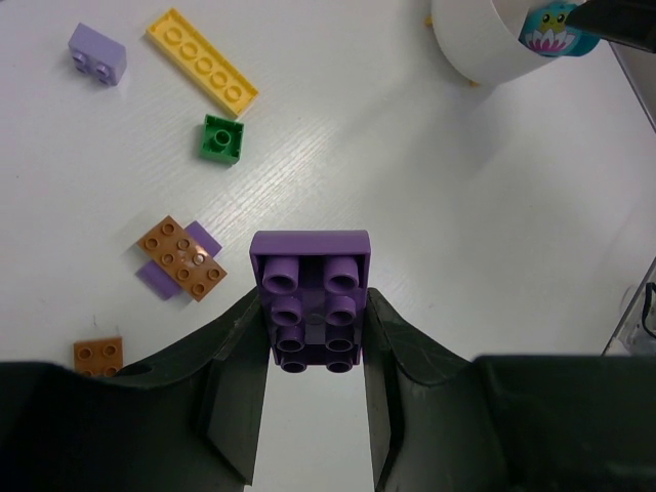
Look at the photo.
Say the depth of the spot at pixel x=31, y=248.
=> Approx. 28.5 centimeters.
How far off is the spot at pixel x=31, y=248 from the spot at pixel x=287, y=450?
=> Approx. 26.4 centimeters.
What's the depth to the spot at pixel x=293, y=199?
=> Approx. 37.2 centimeters.
